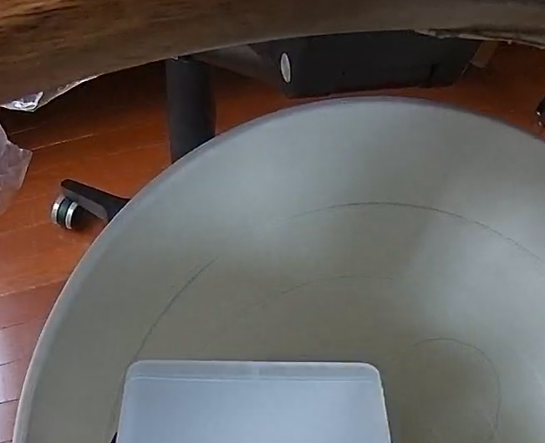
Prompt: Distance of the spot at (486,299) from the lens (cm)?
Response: 21.9 centimetres

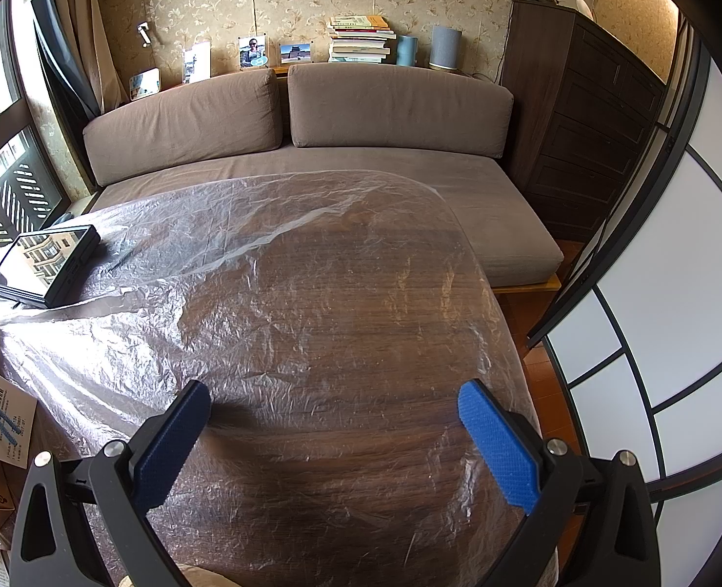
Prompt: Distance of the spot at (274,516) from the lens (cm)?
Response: 8.3 centimetres

